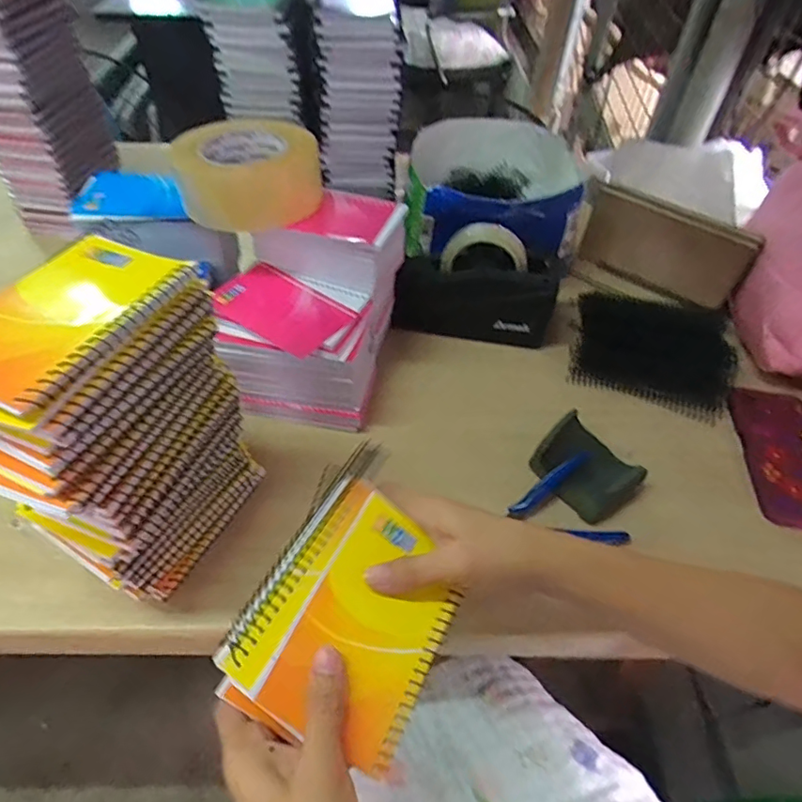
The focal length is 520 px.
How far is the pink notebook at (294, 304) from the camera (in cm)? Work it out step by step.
Edges: (214, 293), (358, 317)
True span ≈ 13.6 cm
Span in the image = √((358 - 214)² + (317 - 293)²) = 146 px
Distance = focal length × true span / span in the image = 520 × 13.6 / 146 = 48.4 cm
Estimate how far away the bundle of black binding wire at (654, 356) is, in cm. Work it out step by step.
Edges: (576, 339), (737, 370)
True span ≈ 19.3 cm
Span in the image = √((737 - 576)² + (370 - 339)²) = 164 px
Distance = focal length × true span / span in the image = 520 × 19.3 / 164 = 61.2 cm
